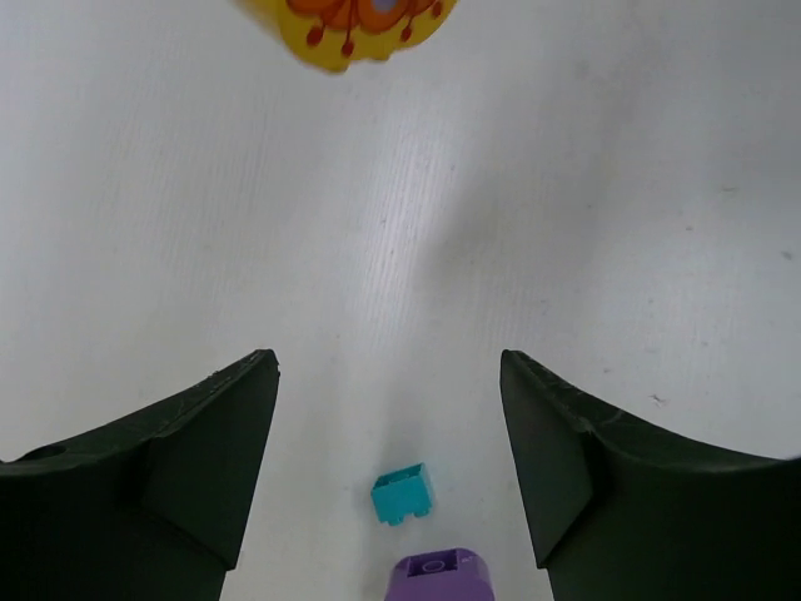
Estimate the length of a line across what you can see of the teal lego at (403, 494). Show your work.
Actual size ≈ 3.4 cm
Edges: (373, 505), (430, 486)
Size in the image = sqrt((430 - 373)^2 + (505 - 486)^2) = 60 px
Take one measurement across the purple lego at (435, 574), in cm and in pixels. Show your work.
Actual size ≈ 5.7 cm
Edges: (392, 574), (488, 574)
Size in the image = 488 - 392 = 96 px
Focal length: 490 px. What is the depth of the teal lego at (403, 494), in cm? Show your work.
Depth = focal length * actual size / size in the image = 490 * 3.4 / 60 = 27.8 cm
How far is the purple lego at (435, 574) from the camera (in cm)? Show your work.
Depth = focal length * actual size / size in the image = 490 * 5.7 / 96 = 29.1 cm
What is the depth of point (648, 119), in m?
0.317
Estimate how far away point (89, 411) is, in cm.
33.0
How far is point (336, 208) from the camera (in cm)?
32.9
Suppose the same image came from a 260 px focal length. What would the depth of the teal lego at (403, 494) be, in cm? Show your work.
Depth = focal length * actual size / size in the image = 260 * 3.4 / 60 = 14.7 cm
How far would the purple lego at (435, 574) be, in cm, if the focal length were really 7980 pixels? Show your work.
Depth = focal length * actual size / size in the image = 7980 * 5.7 / 96 = 473.8 cm
